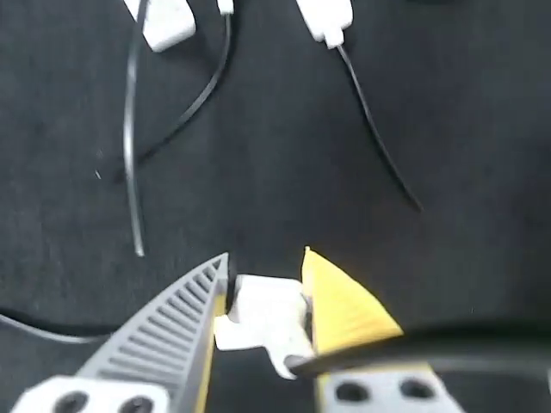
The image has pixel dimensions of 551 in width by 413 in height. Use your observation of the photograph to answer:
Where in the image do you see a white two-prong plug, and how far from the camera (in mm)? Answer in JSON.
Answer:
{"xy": [263, 313], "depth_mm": 112}

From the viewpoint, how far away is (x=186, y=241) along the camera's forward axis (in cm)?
24.5

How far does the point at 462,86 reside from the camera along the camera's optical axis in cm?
27.2

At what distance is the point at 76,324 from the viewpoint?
23.7cm

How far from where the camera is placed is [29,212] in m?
0.228

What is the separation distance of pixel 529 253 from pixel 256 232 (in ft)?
0.679

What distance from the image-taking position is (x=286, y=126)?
0.825 feet

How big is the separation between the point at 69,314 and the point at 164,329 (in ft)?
0.579

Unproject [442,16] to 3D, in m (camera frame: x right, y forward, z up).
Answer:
(0.119, 0.266, 0.125)

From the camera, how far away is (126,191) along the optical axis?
0.236 metres

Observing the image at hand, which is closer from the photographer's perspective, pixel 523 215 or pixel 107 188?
pixel 107 188

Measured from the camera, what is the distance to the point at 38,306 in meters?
0.232

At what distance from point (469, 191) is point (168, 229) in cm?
21.0

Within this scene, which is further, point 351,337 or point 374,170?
point 374,170

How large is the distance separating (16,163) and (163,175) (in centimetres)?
8.1

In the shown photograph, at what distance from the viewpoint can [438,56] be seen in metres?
0.267

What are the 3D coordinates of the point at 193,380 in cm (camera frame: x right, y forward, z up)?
(-1.5, 8.1, -3.7)
